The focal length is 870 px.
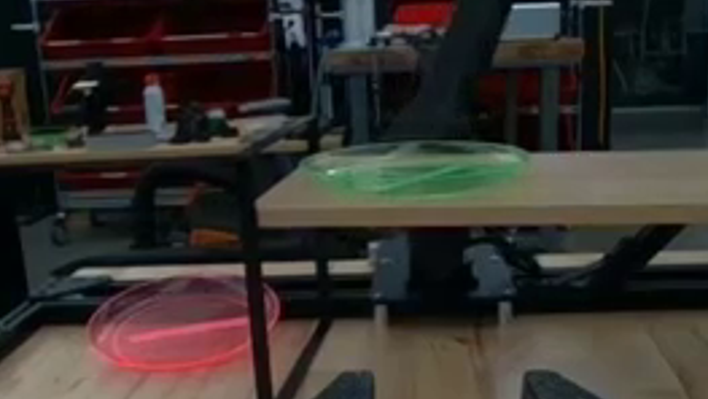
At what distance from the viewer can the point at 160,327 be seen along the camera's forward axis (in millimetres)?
755

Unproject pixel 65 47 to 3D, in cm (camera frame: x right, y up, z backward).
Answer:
(-128.8, 67.5, -401.4)

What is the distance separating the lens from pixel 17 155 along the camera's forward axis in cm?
304.3

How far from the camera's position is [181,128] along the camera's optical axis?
325.3 centimetres

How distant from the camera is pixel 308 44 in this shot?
279.7 cm

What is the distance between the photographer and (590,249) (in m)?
0.87

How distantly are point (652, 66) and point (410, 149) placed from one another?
4169 millimetres

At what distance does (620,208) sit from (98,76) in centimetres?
328.7

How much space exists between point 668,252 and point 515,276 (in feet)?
0.63

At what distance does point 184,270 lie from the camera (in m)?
0.91

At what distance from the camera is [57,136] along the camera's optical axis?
338.7 cm

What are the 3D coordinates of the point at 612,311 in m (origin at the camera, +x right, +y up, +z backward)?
(0.230, -0.100, -0.765)

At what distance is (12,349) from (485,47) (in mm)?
486

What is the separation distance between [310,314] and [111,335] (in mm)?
173

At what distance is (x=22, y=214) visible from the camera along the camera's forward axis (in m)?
3.67

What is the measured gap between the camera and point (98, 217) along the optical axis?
3600 mm

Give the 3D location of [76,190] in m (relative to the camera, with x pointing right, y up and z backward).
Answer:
(-1.102, 0.032, -3.525)

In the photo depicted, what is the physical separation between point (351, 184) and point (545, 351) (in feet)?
0.73
